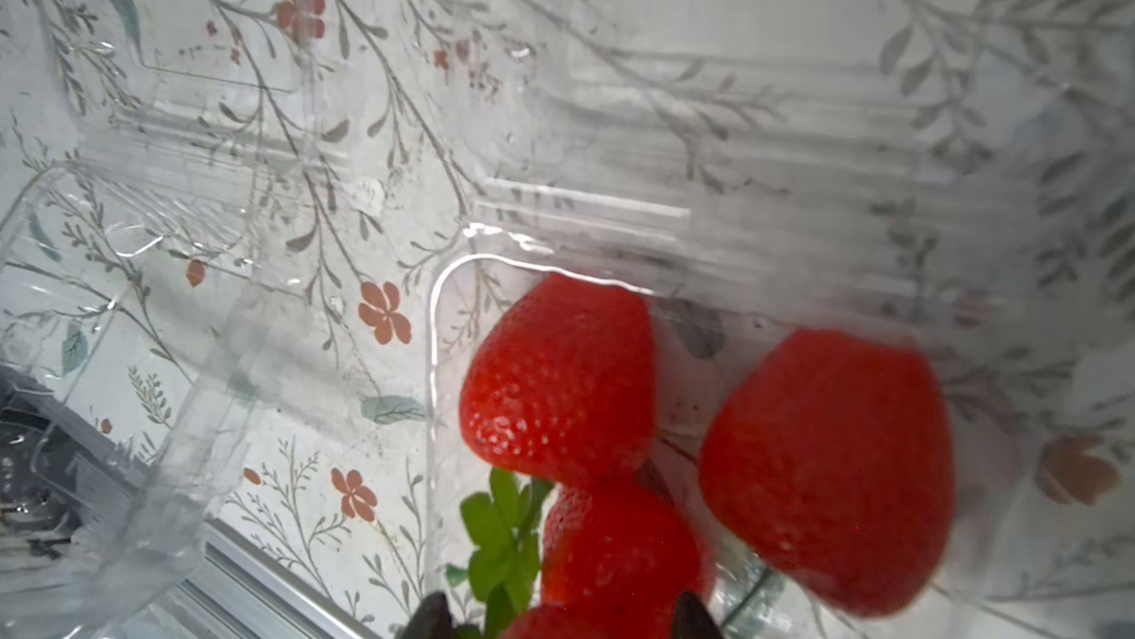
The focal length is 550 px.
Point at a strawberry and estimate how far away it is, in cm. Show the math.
Location: (557, 407)
Opposite edges: (473, 359), (655, 400)
Apparent size = sqrt((655 - 473)^2 + (400 - 359)^2) = 187 px
Physical size ≈ 3.6 cm
Depth = focal length * physical size / apparent size = 550 * 3.6 / 187 = 10.6 cm
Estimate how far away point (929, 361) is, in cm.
10.2
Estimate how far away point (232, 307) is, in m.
0.18
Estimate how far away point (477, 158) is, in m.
0.13
